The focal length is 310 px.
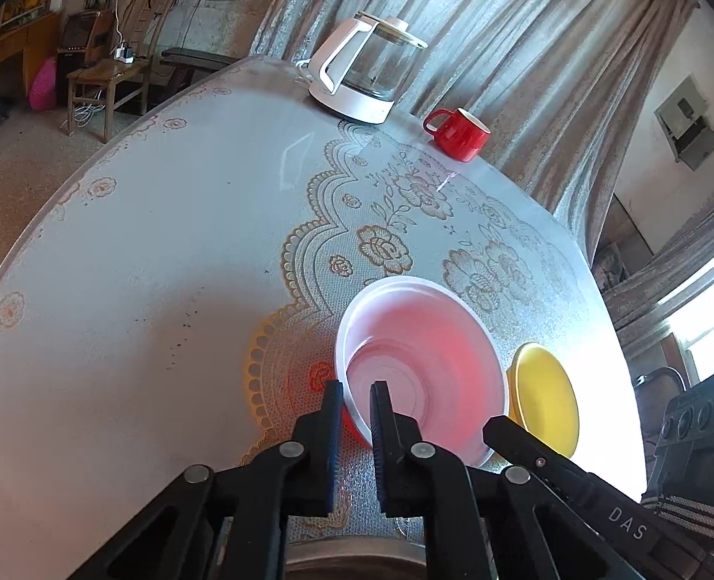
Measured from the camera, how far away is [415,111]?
1471 millimetres

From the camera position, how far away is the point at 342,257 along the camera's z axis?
0.246 meters

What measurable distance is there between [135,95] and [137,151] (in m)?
1.863

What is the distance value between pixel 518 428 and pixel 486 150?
5.790ft

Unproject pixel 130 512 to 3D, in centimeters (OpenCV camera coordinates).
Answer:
(-11.0, 10.5, 8.7)

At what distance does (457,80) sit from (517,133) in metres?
0.430

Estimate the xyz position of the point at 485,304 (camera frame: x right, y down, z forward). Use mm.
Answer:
(136, 14, 308)

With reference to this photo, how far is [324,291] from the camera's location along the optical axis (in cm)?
21.9

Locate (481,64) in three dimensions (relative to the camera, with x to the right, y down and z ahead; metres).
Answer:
(0.648, -1.192, 1.193)

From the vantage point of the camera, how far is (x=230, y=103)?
312 mm

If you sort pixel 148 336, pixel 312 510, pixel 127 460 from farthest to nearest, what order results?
pixel 148 336, pixel 127 460, pixel 312 510

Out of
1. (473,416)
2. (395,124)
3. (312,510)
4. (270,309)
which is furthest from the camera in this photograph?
(395,124)

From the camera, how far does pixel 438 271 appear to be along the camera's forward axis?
0.298 m

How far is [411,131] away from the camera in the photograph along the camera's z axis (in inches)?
20.21

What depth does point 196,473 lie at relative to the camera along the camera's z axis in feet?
0.203

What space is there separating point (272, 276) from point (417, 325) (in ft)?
0.332

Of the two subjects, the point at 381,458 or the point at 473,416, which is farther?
the point at 473,416

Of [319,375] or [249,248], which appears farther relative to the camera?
[249,248]

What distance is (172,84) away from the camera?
117.1 centimetres

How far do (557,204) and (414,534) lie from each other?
182.1 centimetres

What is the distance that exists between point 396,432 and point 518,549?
52mm

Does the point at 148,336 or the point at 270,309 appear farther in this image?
the point at 270,309

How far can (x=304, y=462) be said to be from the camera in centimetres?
7.1
